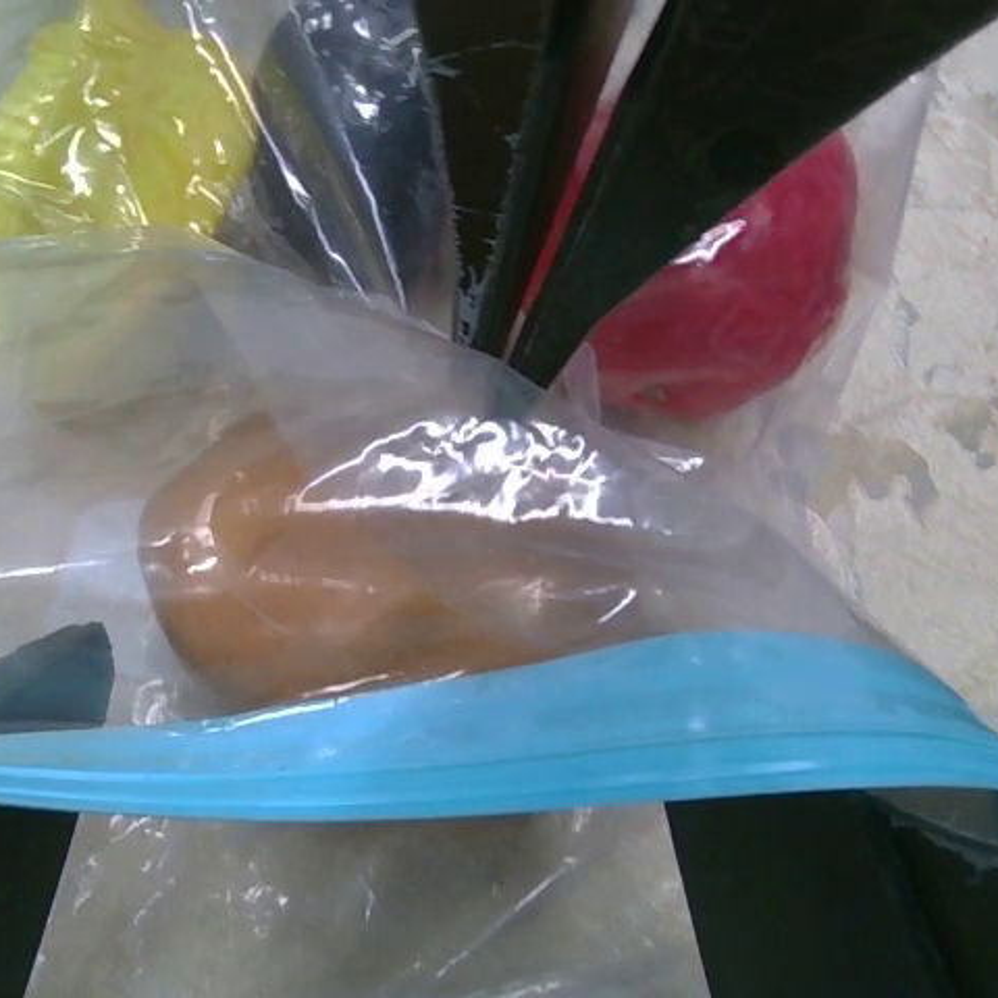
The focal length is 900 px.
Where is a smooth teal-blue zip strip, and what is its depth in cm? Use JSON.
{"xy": [641, 743], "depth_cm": 7.4}
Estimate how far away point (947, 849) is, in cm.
6.6
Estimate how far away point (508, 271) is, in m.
0.123
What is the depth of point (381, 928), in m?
0.160
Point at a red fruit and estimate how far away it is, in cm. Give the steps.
Pixel: (726, 321)
Edges: (620, 409), (855, 217)
Size in pixels = sqrt((855 - 620)^2 + (409 - 217)^2) = 303 px
Physical size ≈ 5.7 cm
Depth = focal length * physical size / size in pixels = 900 * 5.7 / 303 = 16.9 cm
